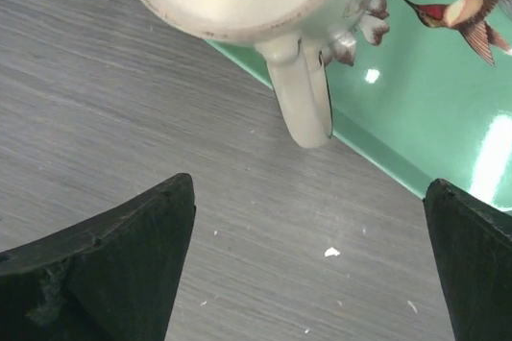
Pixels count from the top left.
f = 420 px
**Question:** Advancing 0.02 m: do the gripper fingertips pass the handle? Return a boolean.
**Answer:** False

**Question:** Is the shortest distance from the handle to the gripper's pointing ray greater than 0.0086 m? Return a boolean.
**Answer:** True

